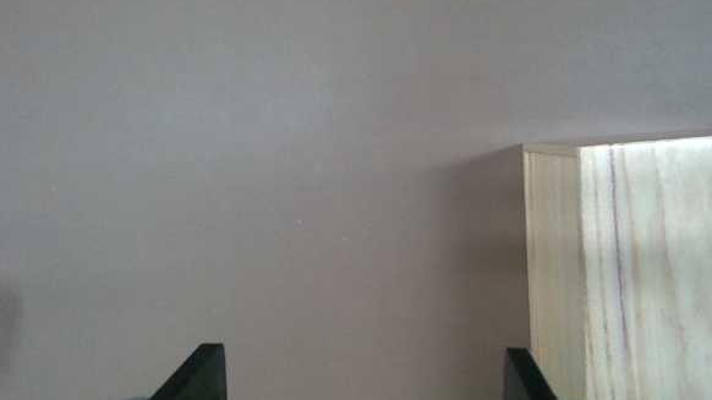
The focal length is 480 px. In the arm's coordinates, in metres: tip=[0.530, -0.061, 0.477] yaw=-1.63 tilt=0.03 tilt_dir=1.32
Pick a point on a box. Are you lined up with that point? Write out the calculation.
Box: pixel (661, 289)
Spot straight below the gripper: (397, 212)
Error right in the picture ≈ 0.246 m
Error up in the picture ≈ -0.050 m
Picture right, in the arm's axes = (cos(yaw), sin(yaw)) = (cos(-1.63), sin(-1.63)) = (-0.059, -0.998)
Picture up, in the arm's axes = (-sin(yaw), cos(yaw)) = (0.998, -0.059)
Move = error right · picture right + error up · picture up = 0.246 · (-0.059, -0.998) + (-0.050) · (0.998, -0.059) = (-0.064, -0.243) m
Target = tip + move = (0.530, -0.061) + (-0.064, -0.243) = (0.466, -0.304) m
Distance to move = √((-0.064)² + (-0.243)²) = 0.251 m
Lined up (within 0.02 m)? 0.251 ≥ 0.02, so no
